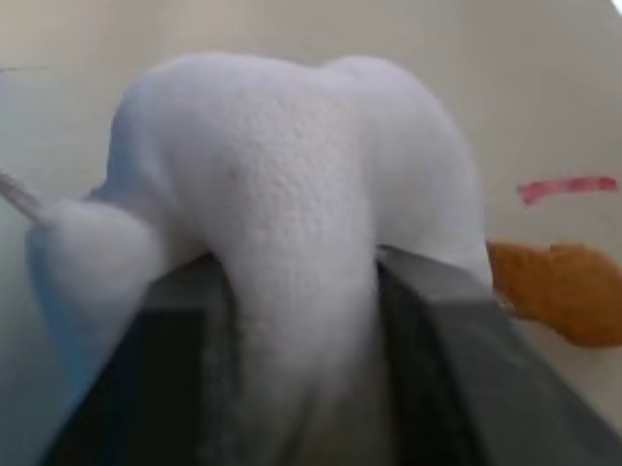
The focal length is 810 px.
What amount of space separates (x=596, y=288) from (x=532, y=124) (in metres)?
0.048

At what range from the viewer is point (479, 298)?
8.1cm

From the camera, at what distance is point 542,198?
0.160m

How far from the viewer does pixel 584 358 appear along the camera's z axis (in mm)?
137

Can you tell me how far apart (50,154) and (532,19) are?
0.382 ft

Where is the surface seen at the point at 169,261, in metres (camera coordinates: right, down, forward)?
(-0.016, 0.003, 0.090)

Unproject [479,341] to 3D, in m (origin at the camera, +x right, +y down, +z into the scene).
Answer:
(0.015, 0.010, 0.074)

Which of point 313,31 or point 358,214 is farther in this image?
point 313,31

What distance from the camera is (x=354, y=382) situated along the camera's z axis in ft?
0.258

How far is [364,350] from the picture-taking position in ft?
0.262

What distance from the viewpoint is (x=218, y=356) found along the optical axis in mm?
70

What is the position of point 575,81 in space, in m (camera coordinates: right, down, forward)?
(0.057, -0.033, 0.182)

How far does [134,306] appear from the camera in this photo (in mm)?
86

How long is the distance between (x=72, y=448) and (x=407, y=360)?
32 mm

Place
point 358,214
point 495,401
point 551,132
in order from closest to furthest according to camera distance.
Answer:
1. point 495,401
2. point 358,214
3. point 551,132

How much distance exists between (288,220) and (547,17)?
0.136m

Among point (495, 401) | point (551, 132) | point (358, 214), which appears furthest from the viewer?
point (551, 132)

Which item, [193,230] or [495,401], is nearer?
[495,401]

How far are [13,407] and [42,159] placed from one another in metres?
0.054

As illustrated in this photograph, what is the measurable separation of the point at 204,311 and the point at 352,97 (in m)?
0.036

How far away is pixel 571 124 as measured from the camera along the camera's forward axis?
17.3 centimetres

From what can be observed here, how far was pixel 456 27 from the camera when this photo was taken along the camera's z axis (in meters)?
0.192
